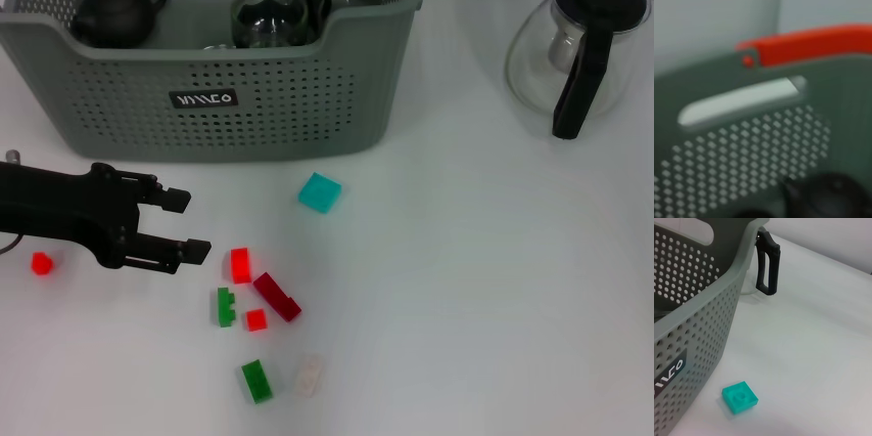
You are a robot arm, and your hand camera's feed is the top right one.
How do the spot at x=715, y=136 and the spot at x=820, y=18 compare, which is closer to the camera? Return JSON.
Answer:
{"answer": "spot at x=715, y=136"}
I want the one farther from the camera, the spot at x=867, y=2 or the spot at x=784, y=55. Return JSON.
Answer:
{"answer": "spot at x=867, y=2"}
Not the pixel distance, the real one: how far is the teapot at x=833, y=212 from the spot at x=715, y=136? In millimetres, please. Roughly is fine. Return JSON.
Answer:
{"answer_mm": 123}
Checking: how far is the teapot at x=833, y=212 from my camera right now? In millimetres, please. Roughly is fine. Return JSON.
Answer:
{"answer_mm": 465}
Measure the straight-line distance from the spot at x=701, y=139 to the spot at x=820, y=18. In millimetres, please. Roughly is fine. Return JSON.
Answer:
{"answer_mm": 253}
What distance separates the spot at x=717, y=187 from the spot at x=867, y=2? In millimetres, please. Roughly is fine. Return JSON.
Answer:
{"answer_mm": 234}
